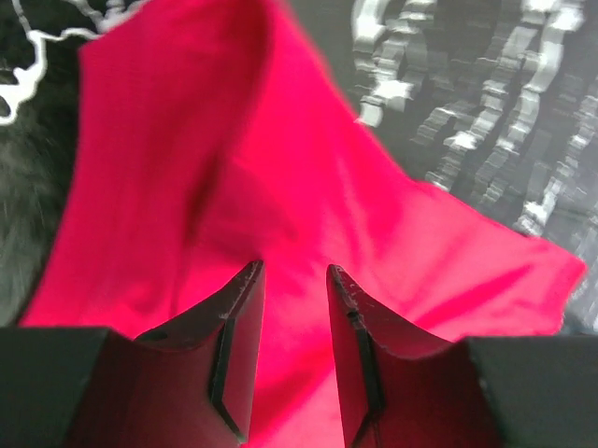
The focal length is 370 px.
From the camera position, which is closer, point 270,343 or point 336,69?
point 336,69

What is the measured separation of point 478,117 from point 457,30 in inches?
2.50

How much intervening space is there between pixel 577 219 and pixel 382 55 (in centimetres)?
40.9

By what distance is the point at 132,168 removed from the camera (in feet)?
0.418

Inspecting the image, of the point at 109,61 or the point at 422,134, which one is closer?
the point at 109,61

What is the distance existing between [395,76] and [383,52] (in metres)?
0.015

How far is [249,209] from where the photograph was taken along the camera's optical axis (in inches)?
6.08

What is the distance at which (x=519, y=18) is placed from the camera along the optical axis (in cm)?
23.0

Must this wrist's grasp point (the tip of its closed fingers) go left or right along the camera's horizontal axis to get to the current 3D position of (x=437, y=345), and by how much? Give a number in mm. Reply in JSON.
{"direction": "right", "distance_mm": 29}

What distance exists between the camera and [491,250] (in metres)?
0.300

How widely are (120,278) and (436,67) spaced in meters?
0.191

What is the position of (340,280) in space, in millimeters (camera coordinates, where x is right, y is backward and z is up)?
(14, -127, -19)

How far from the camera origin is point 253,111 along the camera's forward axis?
14.3 cm

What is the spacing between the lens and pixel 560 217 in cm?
40.4

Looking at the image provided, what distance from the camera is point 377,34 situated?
0.170 metres

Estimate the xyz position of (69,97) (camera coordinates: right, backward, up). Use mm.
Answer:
(-70, -110, 40)

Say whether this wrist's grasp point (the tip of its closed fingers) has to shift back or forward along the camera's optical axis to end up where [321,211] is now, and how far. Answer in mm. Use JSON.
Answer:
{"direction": "forward", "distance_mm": 27}

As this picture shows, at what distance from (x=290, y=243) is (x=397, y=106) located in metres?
0.095

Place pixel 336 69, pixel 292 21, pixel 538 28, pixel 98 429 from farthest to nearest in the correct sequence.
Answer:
pixel 538 28 > pixel 336 69 > pixel 292 21 > pixel 98 429

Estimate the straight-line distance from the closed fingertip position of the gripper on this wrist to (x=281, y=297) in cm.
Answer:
3.6

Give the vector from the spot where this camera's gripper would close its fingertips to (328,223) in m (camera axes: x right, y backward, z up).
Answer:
(0.016, -0.031, 0.021)

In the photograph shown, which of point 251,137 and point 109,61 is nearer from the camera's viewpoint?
point 109,61

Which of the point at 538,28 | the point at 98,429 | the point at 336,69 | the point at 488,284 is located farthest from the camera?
the point at 488,284

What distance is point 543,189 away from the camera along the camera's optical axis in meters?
0.348

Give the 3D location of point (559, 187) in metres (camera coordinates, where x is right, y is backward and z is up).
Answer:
(0.266, -0.370, 0.041)

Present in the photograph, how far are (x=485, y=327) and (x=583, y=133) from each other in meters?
0.218

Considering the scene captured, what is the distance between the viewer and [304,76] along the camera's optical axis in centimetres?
15.4
